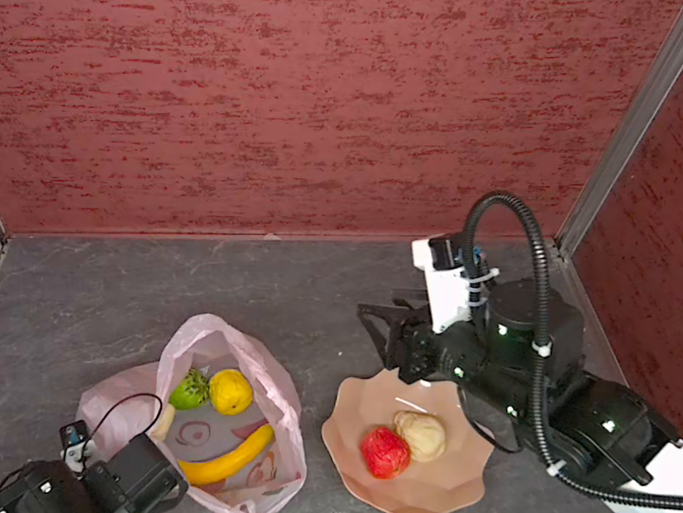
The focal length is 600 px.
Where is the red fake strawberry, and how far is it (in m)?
(384, 453), 0.869 m
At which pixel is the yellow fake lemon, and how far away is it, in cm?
(229, 388), 94.0 cm
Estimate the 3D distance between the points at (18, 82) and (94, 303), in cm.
40.4
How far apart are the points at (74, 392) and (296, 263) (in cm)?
49.1
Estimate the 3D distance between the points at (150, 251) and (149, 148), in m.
0.22
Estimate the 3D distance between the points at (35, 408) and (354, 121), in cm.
73.1
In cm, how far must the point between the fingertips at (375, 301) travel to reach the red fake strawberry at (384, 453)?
30.4
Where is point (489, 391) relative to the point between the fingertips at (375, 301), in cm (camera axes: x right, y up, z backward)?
7.4, -7.9, 13.7
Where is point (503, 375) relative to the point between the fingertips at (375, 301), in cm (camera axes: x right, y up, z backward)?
8.3, -6.3, 14.7
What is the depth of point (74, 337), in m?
1.08
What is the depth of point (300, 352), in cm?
106.8
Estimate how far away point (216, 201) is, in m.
1.20
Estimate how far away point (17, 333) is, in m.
1.09
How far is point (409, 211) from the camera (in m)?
1.21
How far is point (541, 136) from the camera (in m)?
1.08
